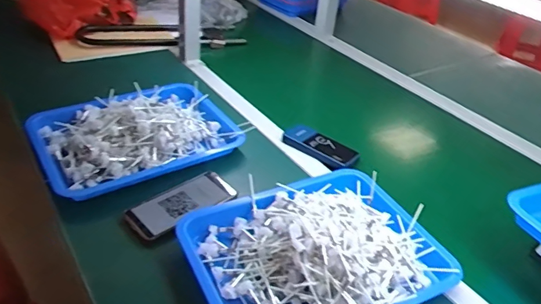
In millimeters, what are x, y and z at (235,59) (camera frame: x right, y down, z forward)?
(-101, -267, 1326)

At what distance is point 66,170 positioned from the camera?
2.425ft

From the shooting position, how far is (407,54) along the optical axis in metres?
1.848

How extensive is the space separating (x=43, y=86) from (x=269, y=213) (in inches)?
45.68

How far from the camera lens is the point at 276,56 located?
4.624 feet

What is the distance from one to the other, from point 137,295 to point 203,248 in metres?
0.123

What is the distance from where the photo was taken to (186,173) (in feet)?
2.624

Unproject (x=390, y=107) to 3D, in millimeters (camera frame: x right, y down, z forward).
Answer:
(479, -180, 1836)

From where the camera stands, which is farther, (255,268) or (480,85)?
(480,85)

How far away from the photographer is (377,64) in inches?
55.12

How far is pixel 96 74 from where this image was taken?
1188 millimetres

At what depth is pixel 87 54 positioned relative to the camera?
1.152 metres

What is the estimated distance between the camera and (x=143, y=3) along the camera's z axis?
4.677 ft

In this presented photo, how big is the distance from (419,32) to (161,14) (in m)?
0.984

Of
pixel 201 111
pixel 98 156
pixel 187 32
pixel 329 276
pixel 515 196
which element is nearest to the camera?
pixel 329 276

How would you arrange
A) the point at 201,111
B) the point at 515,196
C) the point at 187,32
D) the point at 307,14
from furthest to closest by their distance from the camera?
the point at 307,14 → the point at 187,32 → the point at 201,111 → the point at 515,196

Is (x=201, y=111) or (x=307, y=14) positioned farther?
(x=307, y=14)

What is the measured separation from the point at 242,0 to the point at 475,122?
91.3 centimetres

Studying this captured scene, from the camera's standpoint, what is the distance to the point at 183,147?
82.5 centimetres

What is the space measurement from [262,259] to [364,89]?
3.942ft

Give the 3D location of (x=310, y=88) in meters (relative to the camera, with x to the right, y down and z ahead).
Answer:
(0.137, -0.215, 1.557)

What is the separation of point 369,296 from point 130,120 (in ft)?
1.618

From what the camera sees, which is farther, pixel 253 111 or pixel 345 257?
pixel 253 111
